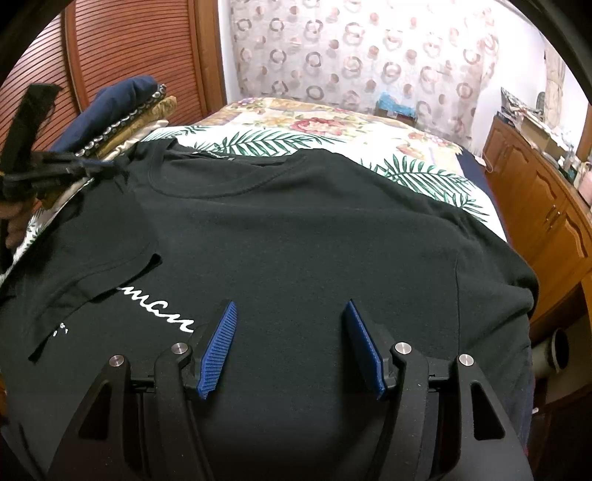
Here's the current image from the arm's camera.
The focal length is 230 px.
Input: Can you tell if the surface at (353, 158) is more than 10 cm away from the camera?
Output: Yes
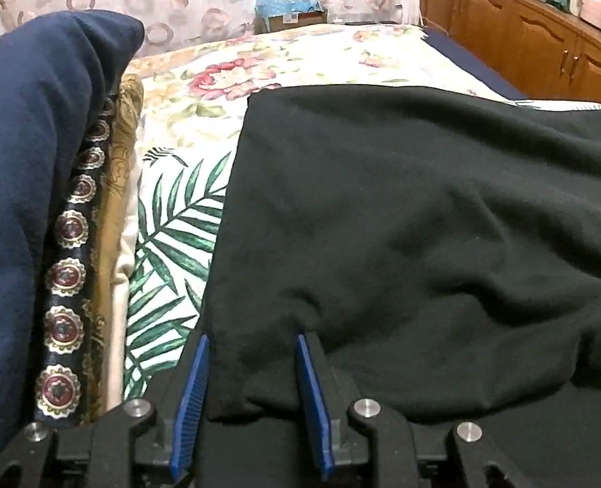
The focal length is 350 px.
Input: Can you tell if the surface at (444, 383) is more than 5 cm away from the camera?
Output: Yes
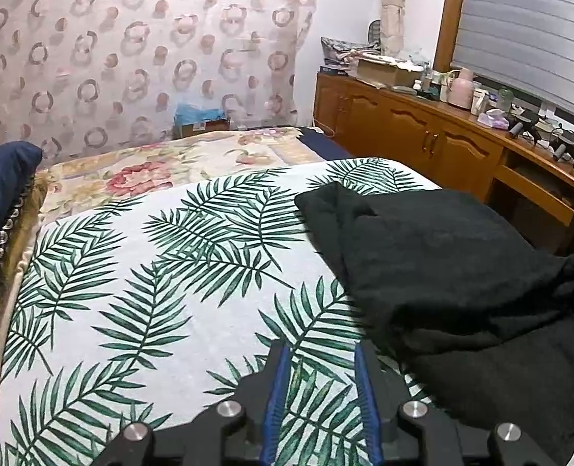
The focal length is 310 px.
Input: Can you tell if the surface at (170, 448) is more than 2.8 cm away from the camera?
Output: Yes
